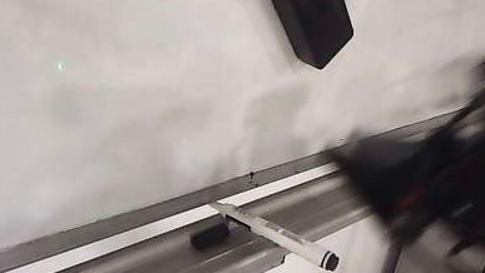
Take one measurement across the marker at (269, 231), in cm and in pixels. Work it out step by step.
True size ≈ 12.1 cm
Opposite edges: (213, 203), (336, 264)
Size in the image = √((336 − 213)² + (264 − 203)²) = 137 px
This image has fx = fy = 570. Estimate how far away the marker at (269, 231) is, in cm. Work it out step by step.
Depth = focal length × true size / size in the image = 570 × 12.1 / 137 = 50.3 cm
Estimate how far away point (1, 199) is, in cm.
36.4
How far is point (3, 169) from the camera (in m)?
0.355
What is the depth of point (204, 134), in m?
0.466
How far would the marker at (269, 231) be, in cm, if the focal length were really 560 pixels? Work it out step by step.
Depth = focal length × true size / size in the image = 560 × 12.1 / 137 = 49.5 cm
